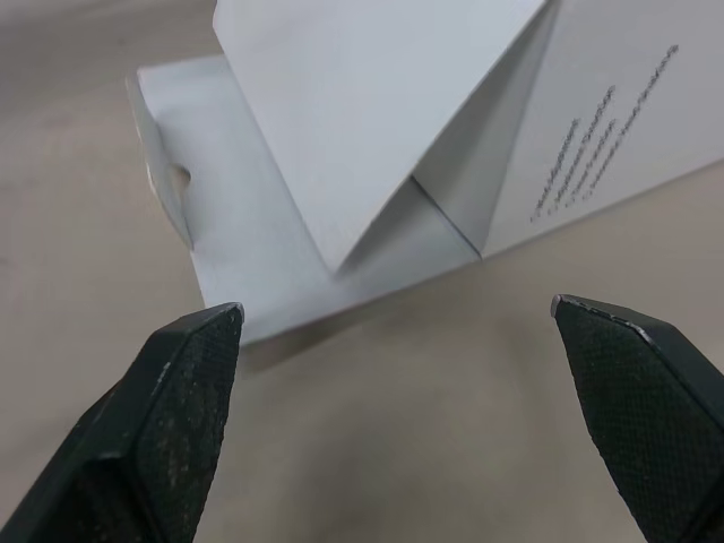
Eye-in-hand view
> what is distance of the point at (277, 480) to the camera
approximately 4.0 inches
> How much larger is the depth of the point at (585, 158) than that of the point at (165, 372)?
approximately 2.3 inches
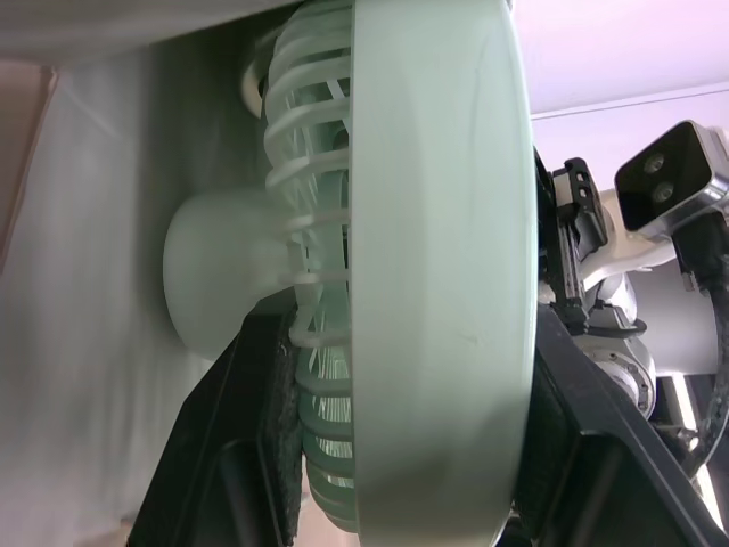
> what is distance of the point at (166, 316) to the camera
approximately 4.0 inches
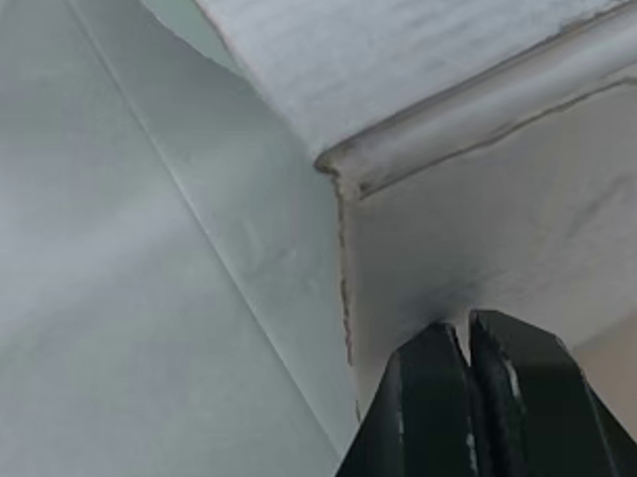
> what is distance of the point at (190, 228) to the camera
approximately 6.3 inches
